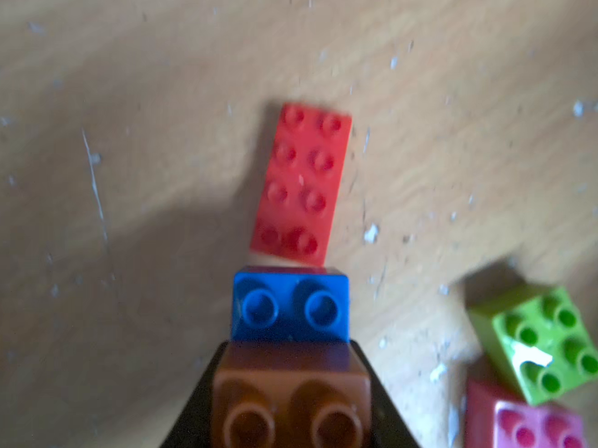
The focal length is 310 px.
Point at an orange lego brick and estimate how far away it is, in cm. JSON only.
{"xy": [291, 397], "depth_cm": 6.5}
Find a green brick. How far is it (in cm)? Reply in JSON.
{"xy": [534, 338], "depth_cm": 11.4}
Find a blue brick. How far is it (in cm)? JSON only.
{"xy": [286, 306], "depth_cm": 8.4}
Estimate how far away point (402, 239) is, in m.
0.142
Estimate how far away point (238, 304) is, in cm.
8.5
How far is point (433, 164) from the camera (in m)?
0.147
